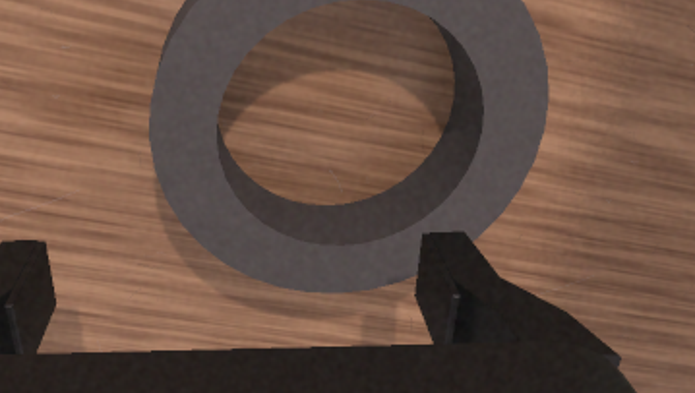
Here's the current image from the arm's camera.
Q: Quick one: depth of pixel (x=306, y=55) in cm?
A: 19.0cm
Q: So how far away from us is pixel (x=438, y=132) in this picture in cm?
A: 21.2cm
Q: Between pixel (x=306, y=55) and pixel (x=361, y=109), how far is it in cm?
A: 2.6cm
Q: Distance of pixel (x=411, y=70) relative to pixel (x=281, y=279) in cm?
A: 7.7cm
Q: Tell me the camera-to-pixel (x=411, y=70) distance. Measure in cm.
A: 19.9cm
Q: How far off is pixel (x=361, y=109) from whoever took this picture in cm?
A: 20.3cm
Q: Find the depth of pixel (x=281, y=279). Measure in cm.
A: 20.1cm
